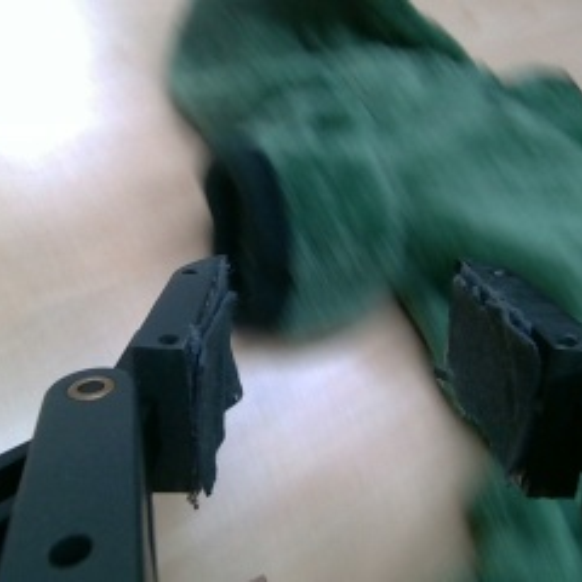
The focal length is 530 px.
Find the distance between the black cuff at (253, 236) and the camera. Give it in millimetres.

The estimated depth of the black cuff at (253, 236) from the camera is 134 mm.

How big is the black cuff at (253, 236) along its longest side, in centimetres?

The longest side of the black cuff at (253, 236) is approximately 5.1 cm.

